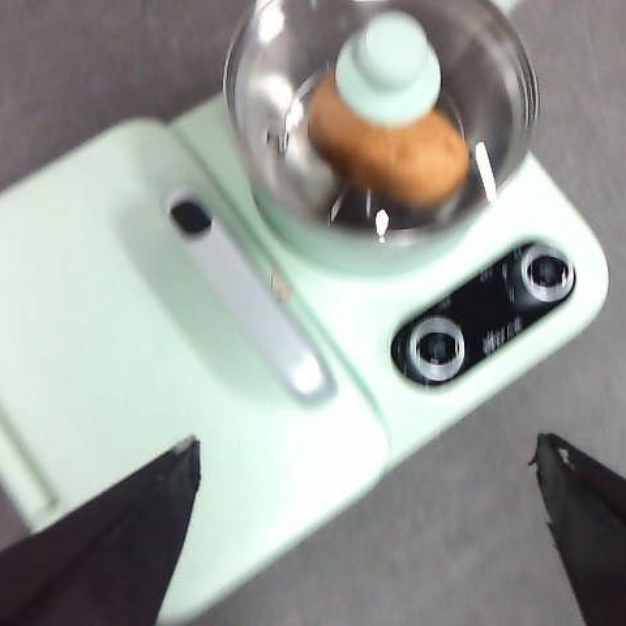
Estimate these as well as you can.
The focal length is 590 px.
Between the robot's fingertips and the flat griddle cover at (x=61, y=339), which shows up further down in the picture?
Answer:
The robot's fingertips are further down in the picture.
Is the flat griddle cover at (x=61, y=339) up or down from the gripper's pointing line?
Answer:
Shift down.
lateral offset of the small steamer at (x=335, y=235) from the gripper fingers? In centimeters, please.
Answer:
That's 1.8 centimeters to the left.
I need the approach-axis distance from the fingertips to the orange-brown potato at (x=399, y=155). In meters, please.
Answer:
Around 0.206 meters to go.
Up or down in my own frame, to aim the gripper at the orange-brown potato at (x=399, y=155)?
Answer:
Go up.
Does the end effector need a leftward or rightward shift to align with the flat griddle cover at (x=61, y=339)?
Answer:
For the flat griddle cover at (x=61, y=339), it's left.
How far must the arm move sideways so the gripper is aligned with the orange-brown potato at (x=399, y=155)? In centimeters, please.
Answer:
It comes to 1.4 centimeters to the right.
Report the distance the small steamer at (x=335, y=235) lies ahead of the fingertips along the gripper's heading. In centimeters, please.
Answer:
Estimated 18.0 centimeters.
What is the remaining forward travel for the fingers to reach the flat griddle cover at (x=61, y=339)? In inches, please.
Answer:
Around 7.6 inches to go.
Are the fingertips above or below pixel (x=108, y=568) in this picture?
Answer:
In the picture, the fingertips are above pixel (x=108, y=568).
